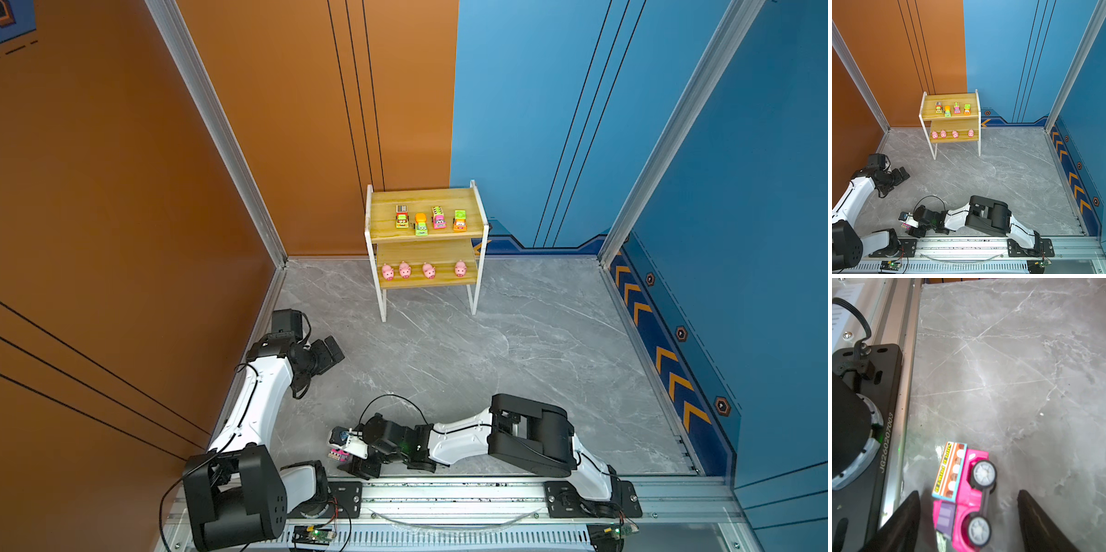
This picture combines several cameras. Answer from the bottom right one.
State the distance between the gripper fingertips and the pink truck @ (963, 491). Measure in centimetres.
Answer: 1.9 centimetres.
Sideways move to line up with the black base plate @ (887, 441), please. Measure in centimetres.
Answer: 6.1 centimetres to the left.
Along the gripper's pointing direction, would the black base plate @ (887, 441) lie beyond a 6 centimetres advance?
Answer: No.
